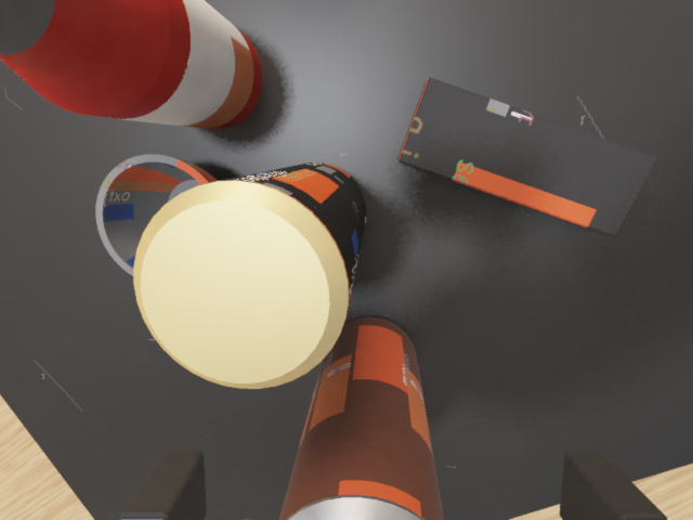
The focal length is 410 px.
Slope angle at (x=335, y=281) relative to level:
45°
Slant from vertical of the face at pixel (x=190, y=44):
1°
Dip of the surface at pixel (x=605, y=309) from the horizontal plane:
0°
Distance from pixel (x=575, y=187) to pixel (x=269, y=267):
162 mm
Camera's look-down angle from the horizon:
74°
